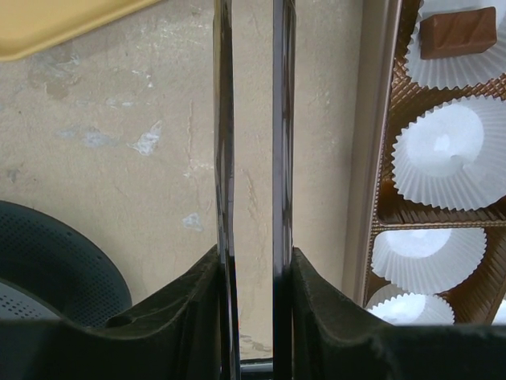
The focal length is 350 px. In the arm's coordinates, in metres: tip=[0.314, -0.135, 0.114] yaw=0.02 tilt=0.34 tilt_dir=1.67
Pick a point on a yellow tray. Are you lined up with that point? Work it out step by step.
Yellow tray: at (0, 30)
Going straight down, the gripper lands at: (269, 157)
Gap right in the image ≈ -0.144 m
Gap up in the image ≈ 0.081 m
Image right, in the arm's axes = (cos(yaw), sin(yaw)) = (cos(0.02), sin(0.02)) = (1.000, 0.020)
Image up, in the arm's axes = (-sin(yaw), cos(yaw)) = (-0.020, 1.000)
Move = gap right * image right + gap up * image up = -0.144 * (1.000, 0.020) + 0.081 * (-0.020, 1.000) = (-0.146, 0.078) m
Goal = tip + move = (0.314, -0.135) + (-0.146, 0.078) = (0.168, -0.057) m
Distance to move = sqrt((-0.146)^2 + 0.078^2) = 0.166 m
Lined up (within 0.02 m)? 0.166 >= 0.02, so no
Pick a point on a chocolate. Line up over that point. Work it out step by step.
Chocolate: at (459, 32)
Going straight down, the gripper lands at: (269, 157)
Gap right in the image ≈ 0.100 m
Gap up in the image ≈ 0.082 m
Image right, in the arm's axes = (cos(yaw), sin(yaw)) = (cos(0.02), sin(0.02)) = (1.000, 0.020)
Image up, in the arm's axes = (-sin(yaw), cos(yaw)) = (-0.020, 1.000)
Move = gap right * image right + gap up * image up = 0.100 * (1.000, 0.020) + 0.082 * (-0.020, 1.000) = (0.098, 0.084) m
Goal = tip + move = (0.314, -0.135) + (0.098, 0.084) = (0.412, -0.051) m
Distance to move = sqrt(0.098^2 + 0.084^2) = 0.129 m
Lined up to begin with (within 0.02 m)? 0.129 >= 0.02, so no
